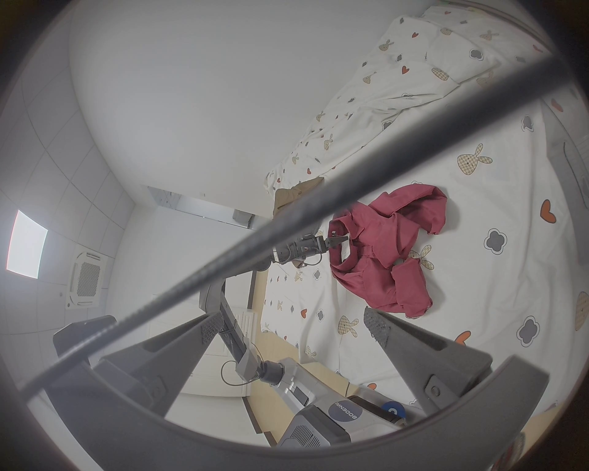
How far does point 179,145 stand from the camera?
1245 mm

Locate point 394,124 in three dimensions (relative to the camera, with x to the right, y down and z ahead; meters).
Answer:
(0.354, -0.393, 0.431)

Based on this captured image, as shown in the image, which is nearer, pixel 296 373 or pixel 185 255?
pixel 296 373

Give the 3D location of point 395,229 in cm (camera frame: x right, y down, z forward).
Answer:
(21.2, -1.2, 29.9)

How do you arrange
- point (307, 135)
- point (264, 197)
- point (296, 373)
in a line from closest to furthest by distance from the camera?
point (296, 373), point (307, 135), point (264, 197)

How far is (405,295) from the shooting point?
0.867 ft

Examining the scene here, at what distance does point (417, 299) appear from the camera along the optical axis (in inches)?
9.53

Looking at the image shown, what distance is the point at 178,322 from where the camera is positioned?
6.525 feet

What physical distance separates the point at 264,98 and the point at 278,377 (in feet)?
4.979

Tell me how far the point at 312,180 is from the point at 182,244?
2.957 meters

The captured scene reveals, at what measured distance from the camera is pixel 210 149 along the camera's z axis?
4.353 ft

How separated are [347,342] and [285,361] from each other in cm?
27.2

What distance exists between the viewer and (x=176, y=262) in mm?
2527

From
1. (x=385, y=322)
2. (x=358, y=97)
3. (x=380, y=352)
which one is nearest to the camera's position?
(x=385, y=322)

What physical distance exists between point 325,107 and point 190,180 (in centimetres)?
180.3

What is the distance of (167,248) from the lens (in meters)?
2.518

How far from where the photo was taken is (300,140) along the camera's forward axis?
1.158m

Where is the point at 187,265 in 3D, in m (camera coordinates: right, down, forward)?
(-1.990, 0.547, 2.613)

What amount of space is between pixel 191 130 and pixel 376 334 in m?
1.709

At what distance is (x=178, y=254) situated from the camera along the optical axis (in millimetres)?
2590

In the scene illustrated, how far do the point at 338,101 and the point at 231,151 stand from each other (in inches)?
41.86

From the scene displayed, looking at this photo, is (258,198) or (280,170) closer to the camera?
(280,170)
